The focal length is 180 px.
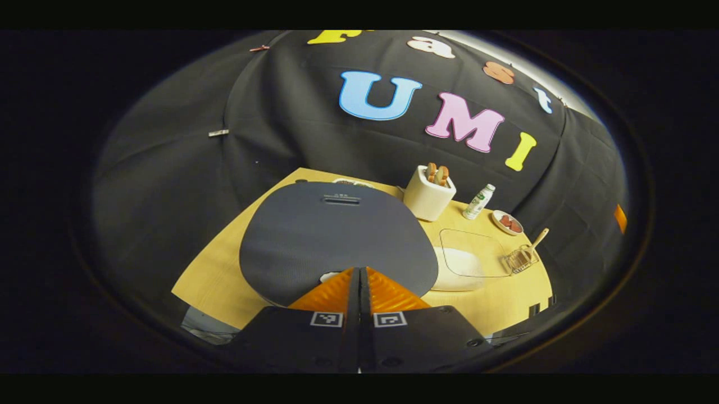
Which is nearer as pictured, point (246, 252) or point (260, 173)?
point (246, 252)

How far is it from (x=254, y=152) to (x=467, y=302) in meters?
1.089

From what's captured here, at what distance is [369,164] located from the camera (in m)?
0.821

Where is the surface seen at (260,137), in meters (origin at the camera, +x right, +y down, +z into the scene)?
(-0.483, -0.363, 0.726)

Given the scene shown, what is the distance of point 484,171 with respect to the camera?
70.8 cm

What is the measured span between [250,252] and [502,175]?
3.320 ft

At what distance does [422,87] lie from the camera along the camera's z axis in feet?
1.828

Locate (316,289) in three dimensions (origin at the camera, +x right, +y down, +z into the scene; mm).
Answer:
(-28, 63, 101)

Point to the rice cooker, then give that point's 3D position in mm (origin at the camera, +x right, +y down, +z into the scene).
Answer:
(337, 235), at (-23, 38, 181)

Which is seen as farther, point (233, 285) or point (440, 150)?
point (440, 150)

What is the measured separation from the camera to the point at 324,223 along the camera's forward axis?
192 mm

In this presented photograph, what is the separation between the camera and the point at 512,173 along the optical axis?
65.9cm

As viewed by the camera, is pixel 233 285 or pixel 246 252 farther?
pixel 233 285

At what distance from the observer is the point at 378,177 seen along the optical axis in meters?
0.863

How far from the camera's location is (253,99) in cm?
58.2

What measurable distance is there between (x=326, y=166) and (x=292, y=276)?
2.525ft

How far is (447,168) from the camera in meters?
0.758

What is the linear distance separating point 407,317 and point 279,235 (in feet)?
0.480
